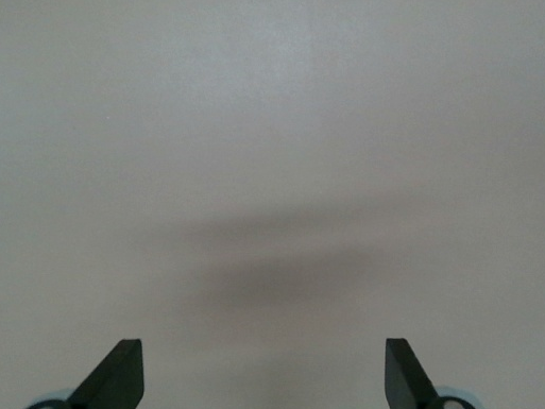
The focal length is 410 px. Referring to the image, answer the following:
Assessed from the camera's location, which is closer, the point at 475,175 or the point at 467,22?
the point at 467,22

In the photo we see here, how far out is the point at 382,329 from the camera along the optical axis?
0.584 m

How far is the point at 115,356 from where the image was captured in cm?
13.8

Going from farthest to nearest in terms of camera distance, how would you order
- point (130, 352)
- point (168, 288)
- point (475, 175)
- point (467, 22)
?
1. point (168, 288)
2. point (475, 175)
3. point (467, 22)
4. point (130, 352)

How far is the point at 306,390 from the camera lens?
23.88 inches

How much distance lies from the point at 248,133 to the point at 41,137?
0.268m

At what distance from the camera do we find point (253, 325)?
0.588m

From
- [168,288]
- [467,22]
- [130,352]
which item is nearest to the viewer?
[130,352]

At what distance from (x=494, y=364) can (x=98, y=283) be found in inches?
22.69

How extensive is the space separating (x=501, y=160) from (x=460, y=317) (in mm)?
226

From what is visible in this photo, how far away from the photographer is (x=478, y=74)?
50.8 centimetres

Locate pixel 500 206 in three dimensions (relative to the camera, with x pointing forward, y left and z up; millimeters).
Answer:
(542, -310, -3)

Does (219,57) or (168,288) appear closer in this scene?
(219,57)

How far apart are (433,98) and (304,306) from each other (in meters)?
0.330

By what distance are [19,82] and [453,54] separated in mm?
552

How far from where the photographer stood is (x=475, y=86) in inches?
20.14

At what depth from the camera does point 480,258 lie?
0.558 m

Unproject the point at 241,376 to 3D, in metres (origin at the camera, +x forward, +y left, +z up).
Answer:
(0.605, 0.044, -0.248)

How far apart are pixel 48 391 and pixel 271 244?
393 mm

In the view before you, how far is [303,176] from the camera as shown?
1.781ft

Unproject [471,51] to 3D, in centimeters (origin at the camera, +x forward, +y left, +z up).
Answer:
(50.3, -25.3, 19.5)

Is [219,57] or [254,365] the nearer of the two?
[219,57]

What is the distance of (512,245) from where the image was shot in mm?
553
